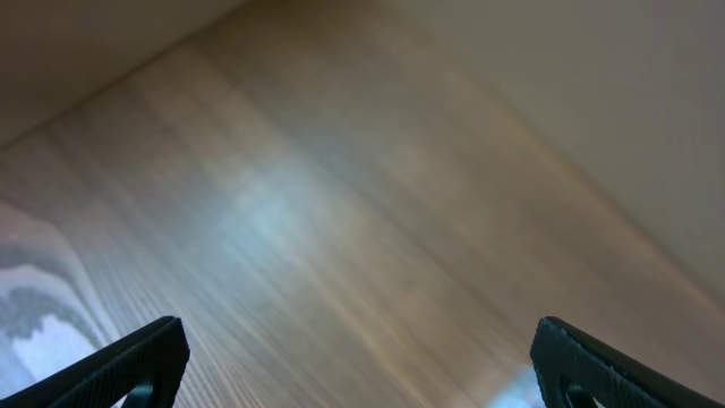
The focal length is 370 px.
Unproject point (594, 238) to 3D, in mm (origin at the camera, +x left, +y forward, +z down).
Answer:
(-315, 500, 46)

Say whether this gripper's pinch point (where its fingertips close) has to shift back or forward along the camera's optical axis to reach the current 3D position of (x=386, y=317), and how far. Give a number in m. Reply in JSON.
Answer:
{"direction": "forward", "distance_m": 0.342}

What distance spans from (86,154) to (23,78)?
0.323 feet

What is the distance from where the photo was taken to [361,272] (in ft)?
1.478

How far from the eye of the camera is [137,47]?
0.480m

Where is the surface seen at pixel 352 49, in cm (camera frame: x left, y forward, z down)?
(1.6, 55.5, -23.6)

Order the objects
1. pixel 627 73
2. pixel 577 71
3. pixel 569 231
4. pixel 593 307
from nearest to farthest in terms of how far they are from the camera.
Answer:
pixel 627 73 < pixel 577 71 < pixel 593 307 < pixel 569 231

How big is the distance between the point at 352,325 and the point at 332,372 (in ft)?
0.180

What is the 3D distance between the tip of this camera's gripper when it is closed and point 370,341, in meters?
0.354

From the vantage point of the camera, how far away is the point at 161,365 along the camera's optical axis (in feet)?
0.275

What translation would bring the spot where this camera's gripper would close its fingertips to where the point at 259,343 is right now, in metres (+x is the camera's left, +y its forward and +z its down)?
(0.116, 0.318, 0.123)

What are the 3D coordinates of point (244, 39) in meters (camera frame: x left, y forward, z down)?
(0.176, 0.540, -0.245)

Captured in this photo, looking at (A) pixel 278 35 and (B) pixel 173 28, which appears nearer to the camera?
(B) pixel 173 28

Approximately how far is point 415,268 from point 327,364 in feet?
0.501

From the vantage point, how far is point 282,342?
1.364ft

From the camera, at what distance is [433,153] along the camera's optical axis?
1.686 feet

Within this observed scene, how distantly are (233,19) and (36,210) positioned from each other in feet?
1.191

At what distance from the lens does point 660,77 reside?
0.375 metres

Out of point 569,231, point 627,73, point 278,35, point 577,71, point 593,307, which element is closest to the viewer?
point 627,73

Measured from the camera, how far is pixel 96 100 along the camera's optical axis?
0.483m

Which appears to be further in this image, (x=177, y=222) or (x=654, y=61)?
(x=177, y=222)

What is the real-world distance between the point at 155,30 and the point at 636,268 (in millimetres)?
717

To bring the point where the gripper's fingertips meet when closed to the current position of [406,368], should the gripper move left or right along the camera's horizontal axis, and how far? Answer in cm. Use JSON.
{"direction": "right", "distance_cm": 5.0}

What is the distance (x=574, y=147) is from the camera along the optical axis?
20.30 inches

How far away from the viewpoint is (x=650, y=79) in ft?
1.258

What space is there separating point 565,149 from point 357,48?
34.1 centimetres

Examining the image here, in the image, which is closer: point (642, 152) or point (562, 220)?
point (642, 152)
